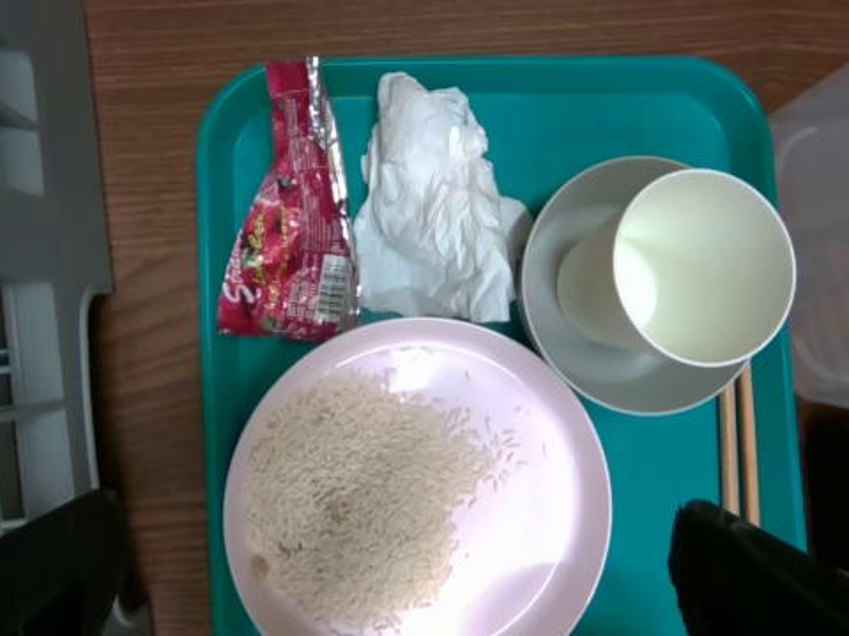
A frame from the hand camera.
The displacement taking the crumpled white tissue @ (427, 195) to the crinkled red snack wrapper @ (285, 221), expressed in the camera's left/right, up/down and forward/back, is 7.0 cm to the left, 1.1 cm down and 1.1 cm forward.
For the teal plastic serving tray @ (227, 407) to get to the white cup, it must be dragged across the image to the right.
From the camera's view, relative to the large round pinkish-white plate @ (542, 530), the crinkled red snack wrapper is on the left.
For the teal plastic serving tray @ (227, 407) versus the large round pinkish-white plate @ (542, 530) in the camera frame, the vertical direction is up.
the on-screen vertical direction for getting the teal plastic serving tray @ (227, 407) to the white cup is up
